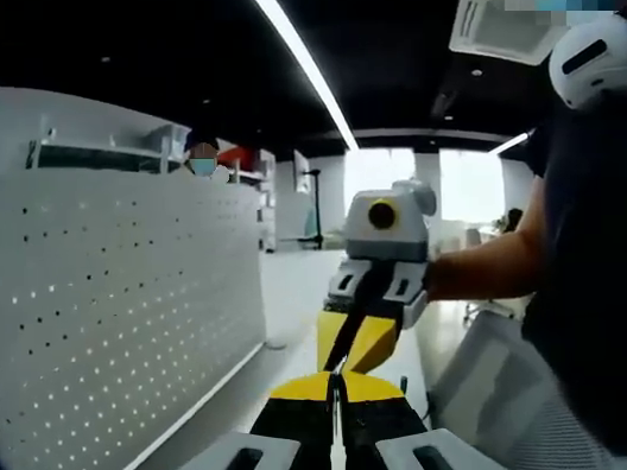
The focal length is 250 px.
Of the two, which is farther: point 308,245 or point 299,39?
point 308,245

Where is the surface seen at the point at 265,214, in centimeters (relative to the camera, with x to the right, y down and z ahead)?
(-91.3, -39.8, 472.8)

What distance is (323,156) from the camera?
5.394m

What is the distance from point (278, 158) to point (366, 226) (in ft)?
17.472

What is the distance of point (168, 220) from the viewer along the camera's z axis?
31.4cm

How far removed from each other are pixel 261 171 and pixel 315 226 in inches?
117.46

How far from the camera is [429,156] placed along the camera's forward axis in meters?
4.819

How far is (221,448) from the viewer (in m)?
0.044

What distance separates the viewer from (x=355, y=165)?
5269mm

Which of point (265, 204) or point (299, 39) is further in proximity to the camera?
point (265, 204)

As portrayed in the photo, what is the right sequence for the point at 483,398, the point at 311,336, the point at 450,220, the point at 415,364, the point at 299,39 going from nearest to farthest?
the point at 483,398 → the point at 415,364 → the point at 311,336 → the point at 299,39 → the point at 450,220

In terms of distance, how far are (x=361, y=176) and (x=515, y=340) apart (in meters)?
5.240

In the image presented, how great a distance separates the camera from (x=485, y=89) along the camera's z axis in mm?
2576

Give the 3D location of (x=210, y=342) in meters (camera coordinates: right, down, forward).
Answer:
(-0.182, 0.182, 0.385)

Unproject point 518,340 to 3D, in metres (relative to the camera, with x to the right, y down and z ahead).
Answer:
(0.252, 0.126, 0.215)

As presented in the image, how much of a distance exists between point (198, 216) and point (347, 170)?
5190 mm

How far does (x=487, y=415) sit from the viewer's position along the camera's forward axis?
7.56 inches

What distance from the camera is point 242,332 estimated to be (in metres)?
0.484

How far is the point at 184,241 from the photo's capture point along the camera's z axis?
347 mm

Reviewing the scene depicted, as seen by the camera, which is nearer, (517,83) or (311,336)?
(311,336)

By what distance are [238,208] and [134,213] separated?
0.796 ft

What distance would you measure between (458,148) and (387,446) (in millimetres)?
5782

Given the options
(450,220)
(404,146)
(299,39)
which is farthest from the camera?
(404,146)
